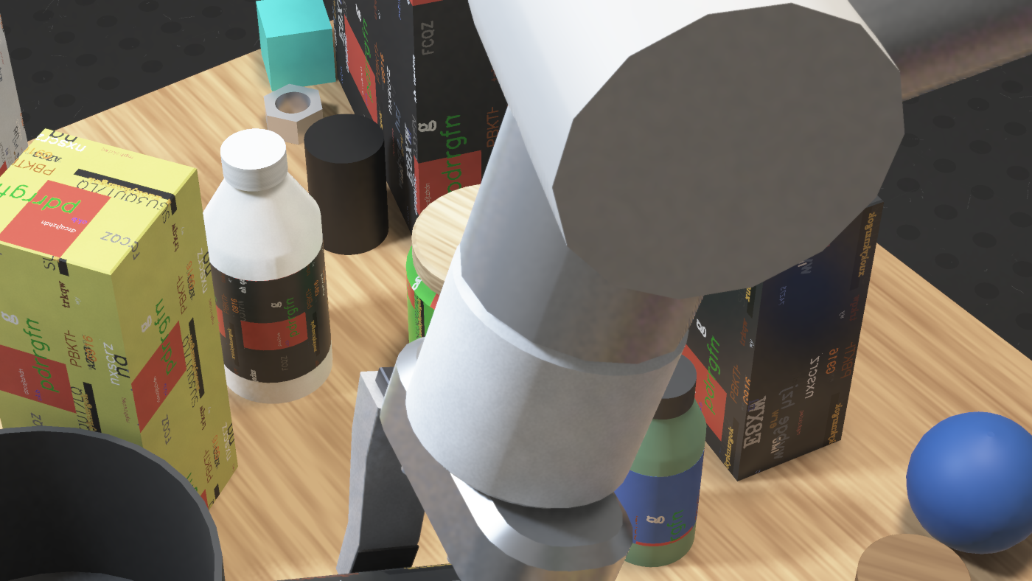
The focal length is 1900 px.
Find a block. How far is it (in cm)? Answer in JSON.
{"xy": [295, 42], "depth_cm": 112.0}
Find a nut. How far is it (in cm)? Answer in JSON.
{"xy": [293, 111], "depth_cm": 112.0}
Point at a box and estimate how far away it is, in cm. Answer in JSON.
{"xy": [113, 305], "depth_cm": 75.5}
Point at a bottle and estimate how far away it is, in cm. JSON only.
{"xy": [267, 273], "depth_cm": 89.1}
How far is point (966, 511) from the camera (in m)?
0.843
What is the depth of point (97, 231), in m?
0.761
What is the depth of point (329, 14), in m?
2.367
